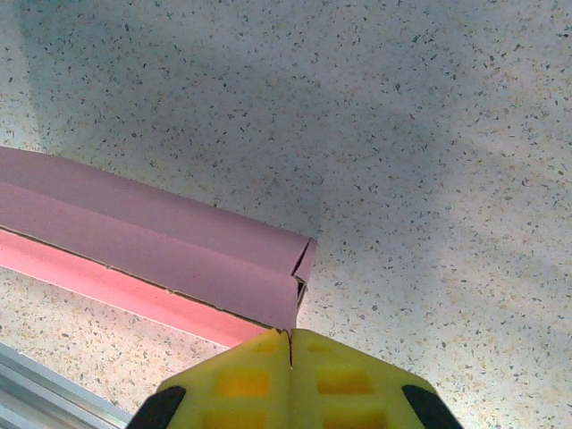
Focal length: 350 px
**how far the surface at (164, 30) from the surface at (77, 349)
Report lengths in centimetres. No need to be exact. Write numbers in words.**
Twenty-four centimetres

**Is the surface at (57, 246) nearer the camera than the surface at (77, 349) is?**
Yep

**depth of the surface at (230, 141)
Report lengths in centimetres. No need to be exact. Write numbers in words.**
Twenty-four centimetres

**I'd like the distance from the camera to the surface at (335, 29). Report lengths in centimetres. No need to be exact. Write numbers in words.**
Twenty-three centimetres

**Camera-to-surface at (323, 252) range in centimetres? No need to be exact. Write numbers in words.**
Twenty-three centimetres

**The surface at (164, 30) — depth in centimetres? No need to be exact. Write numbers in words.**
Twenty-four centimetres

